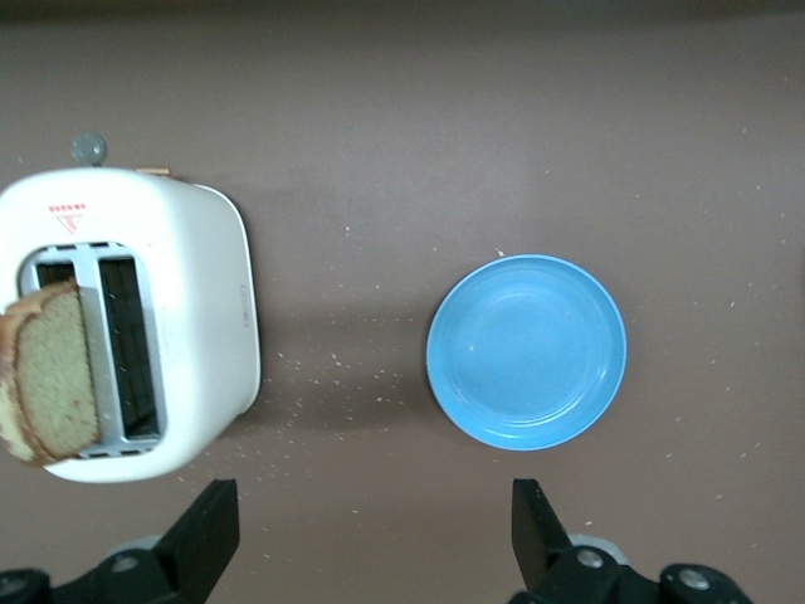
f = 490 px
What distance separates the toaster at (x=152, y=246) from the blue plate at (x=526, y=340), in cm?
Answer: Approximately 34.7 cm
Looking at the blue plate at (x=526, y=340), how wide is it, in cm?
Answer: Approximately 19.9 cm
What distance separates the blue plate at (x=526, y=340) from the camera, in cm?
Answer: Approximately 49.7 cm
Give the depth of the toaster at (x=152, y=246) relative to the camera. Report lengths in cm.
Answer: Approximately 32.3 cm
